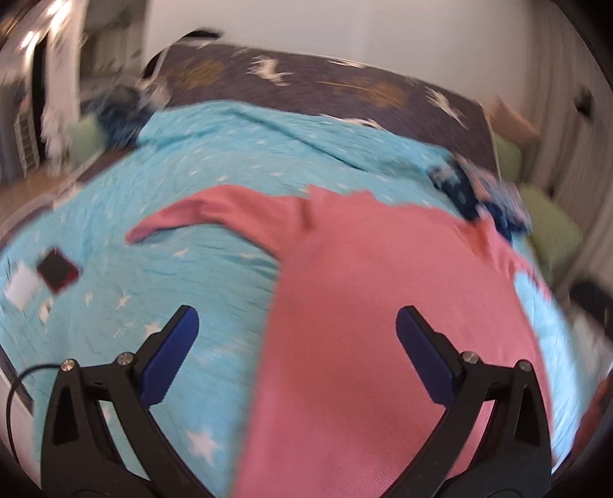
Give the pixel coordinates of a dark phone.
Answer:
(57, 270)

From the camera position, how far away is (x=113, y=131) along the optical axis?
729 millimetres

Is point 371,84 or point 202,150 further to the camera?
point 371,84

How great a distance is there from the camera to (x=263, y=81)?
0.964 m

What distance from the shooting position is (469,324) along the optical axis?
8.09 inches

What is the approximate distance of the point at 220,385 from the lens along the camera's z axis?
150mm

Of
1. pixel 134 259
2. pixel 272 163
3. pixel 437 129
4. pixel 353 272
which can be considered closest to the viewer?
pixel 353 272

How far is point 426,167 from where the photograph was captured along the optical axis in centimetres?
78.8

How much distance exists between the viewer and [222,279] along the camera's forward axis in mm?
240

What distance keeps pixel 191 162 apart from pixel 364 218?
49.8 centimetres

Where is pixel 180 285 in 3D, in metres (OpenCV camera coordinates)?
(-0.129, 0.048, 0.235)

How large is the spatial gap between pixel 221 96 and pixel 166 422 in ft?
3.990

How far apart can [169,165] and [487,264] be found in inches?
31.43

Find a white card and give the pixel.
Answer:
[21, 287]

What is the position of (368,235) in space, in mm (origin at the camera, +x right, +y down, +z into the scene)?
(96, -8, 304)

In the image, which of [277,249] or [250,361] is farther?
[277,249]

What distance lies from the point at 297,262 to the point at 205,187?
331mm

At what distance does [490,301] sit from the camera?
23.6 centimetres

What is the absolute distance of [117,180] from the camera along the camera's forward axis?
573 mm
